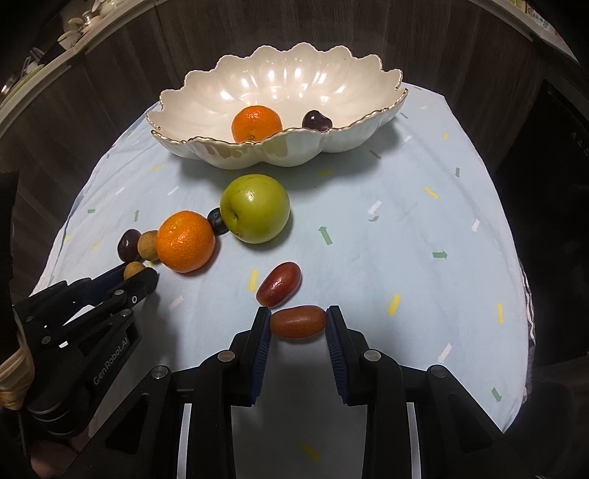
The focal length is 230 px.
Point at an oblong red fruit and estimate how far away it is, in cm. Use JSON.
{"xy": [298, 321], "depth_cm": 10.7}
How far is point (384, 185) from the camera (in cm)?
18.2
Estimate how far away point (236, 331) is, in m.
0.137
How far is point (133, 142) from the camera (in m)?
0.259
